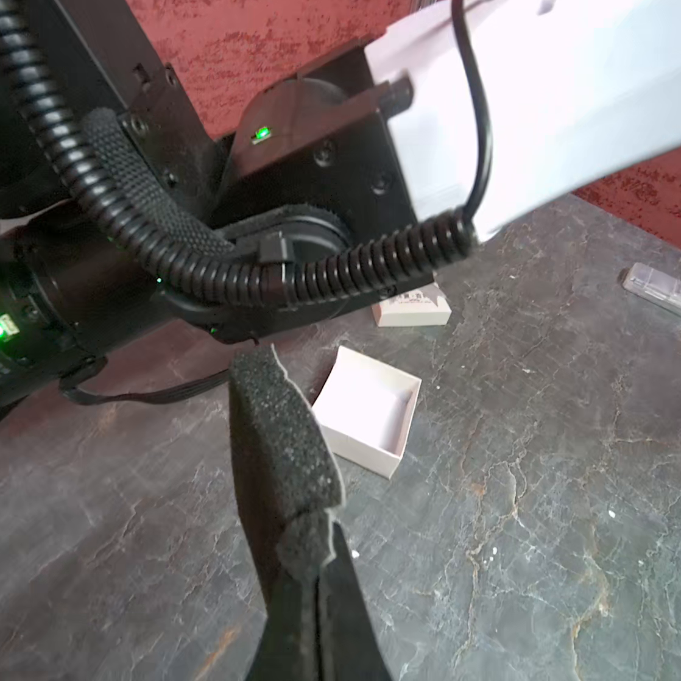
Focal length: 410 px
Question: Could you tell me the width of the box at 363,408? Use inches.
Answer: Maybe 2.9 in.

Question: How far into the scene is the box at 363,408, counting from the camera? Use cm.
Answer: Its depth is about 32.9 cm.

